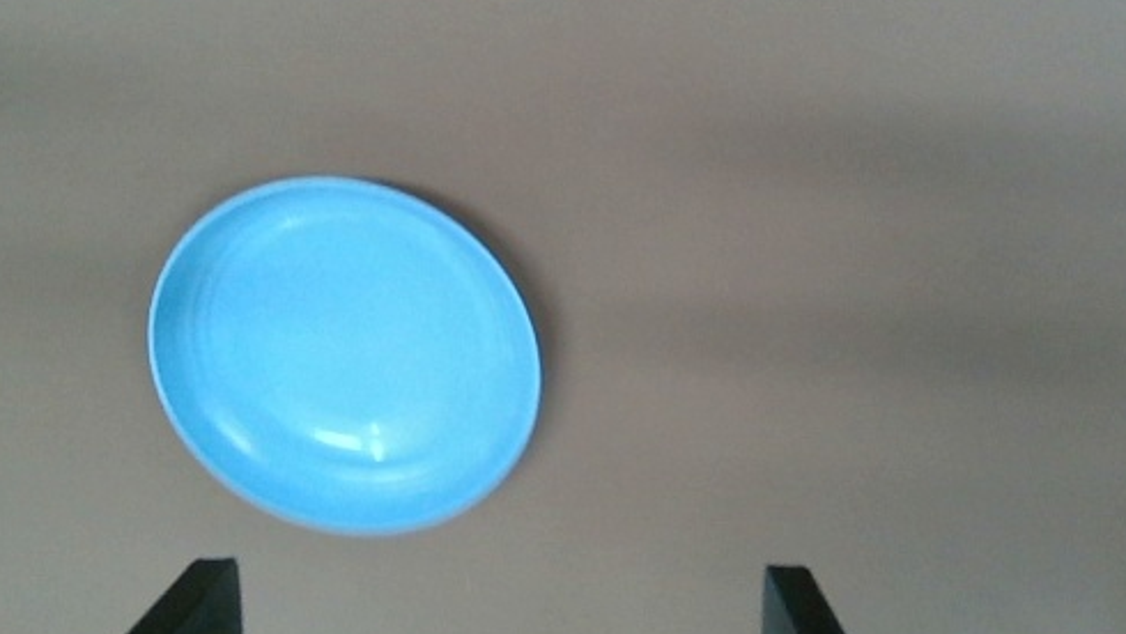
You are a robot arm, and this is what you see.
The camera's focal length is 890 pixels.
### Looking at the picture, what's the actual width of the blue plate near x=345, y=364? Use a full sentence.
The blue plate near x=345, y=364 measures 19.8 cm across.

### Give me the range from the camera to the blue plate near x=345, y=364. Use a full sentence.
The blue plate near x=345, y=364 sits 46.6 cm from the camera.

